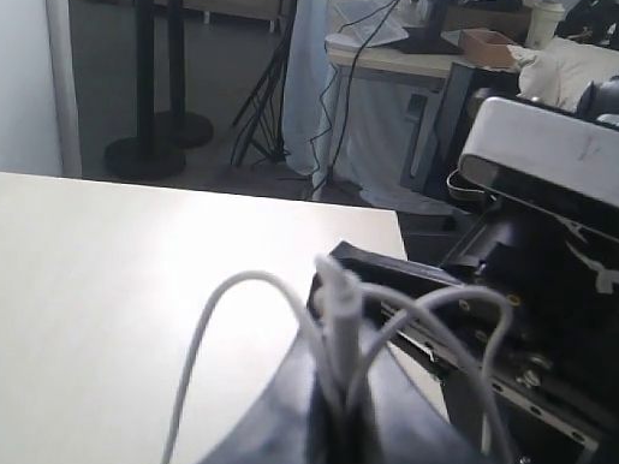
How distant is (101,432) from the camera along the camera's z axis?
53.8cm

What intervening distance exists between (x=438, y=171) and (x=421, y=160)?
0.392 feet

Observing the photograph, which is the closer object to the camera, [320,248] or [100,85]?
[320,248]

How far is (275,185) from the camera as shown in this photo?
2336 mm

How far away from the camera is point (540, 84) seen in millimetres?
1236

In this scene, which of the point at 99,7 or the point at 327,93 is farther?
the point at 99,7

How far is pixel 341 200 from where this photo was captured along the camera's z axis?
228.8 cm

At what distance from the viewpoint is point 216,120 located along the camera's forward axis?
2.917 m

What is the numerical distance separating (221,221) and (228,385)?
0.290 m

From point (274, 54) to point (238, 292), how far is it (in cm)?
188.0

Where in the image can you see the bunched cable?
[339,317]

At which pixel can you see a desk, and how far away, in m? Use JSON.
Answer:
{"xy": [153, 256], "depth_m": 0.749}

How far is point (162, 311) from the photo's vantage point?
26.33 inches

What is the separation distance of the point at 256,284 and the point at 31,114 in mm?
812

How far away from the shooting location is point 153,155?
248.8cm

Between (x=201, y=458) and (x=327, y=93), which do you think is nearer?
(x=201, y=458)

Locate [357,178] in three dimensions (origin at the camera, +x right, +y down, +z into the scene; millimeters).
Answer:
(196, -218, 2386)

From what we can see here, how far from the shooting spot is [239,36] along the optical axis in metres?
4.096

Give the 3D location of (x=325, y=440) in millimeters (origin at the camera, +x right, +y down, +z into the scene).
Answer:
(2, 28, 80)
